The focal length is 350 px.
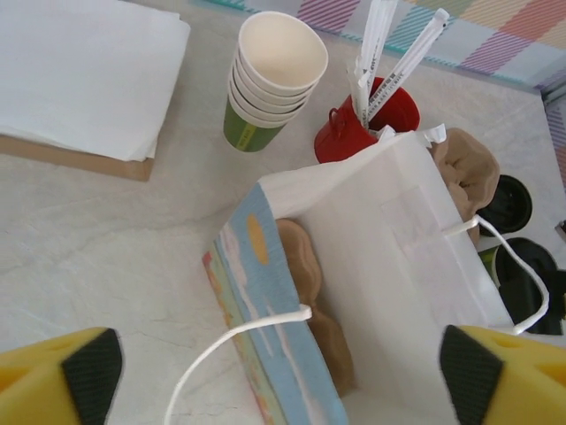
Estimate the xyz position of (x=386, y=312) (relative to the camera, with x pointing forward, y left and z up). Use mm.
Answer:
(298, -93, -85)

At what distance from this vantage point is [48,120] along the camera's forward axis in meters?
0.35

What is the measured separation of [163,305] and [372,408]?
9.59 inches

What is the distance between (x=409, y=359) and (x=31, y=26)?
50.6cm

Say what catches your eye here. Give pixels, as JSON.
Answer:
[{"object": "white cord handle", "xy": [234, 333]}]

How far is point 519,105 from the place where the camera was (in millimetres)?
698

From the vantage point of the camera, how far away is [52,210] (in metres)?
0.39

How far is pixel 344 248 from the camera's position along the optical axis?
0.33 metres

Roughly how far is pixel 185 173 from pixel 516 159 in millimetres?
604

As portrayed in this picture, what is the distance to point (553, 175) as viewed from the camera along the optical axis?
0.67 m

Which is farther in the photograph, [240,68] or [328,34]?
[328,34]

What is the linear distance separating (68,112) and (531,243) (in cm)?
56.1

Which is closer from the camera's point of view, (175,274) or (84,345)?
(84,345)

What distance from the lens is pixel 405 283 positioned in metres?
0.27

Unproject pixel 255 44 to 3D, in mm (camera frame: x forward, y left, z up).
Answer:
(343, 23, 167)

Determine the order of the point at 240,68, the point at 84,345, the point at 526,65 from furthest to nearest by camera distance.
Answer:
the point at 526,65
the point at 240,68
the point at 84,345

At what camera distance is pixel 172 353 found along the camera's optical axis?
381 millimetres

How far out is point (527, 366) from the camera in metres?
0.07
